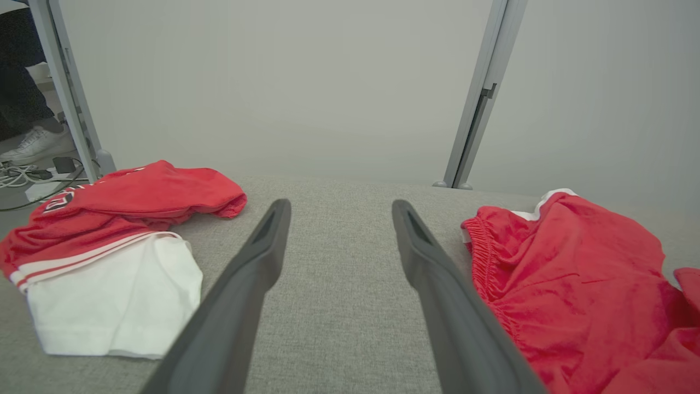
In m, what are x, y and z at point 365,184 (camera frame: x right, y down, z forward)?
(0.024, -0.013, 0.413)

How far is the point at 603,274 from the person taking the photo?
24.2cm

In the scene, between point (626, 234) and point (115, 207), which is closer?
point (115, 207)

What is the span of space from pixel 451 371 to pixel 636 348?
235 mm

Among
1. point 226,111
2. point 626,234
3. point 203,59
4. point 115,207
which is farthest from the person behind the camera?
point 226,111

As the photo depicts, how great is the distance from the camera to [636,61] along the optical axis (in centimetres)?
55.4

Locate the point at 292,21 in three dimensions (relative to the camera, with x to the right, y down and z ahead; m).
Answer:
(-0.123, -0.368, 0.563)

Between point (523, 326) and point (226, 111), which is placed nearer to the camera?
point (523, 326)

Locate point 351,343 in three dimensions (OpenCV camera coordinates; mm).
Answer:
(2, 108, 190)

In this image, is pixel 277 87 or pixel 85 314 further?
pixel 277 87

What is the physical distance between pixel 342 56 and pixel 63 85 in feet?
2.459

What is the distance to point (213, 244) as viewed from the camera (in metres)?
0.265

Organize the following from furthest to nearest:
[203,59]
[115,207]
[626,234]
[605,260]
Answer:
[203,59] > [626,234] > [605,260] > [115,207]

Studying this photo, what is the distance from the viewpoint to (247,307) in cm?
6.5

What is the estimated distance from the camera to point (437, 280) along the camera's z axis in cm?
7.3

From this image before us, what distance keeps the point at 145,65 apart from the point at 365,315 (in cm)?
76.2

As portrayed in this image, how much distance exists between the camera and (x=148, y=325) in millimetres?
176

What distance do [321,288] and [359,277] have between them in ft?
0.116

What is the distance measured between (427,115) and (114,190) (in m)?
0.602

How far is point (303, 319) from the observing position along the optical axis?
20.4 cm

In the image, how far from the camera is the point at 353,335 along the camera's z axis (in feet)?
0.641

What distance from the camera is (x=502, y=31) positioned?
0.554 m

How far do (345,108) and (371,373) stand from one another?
57.3 cm
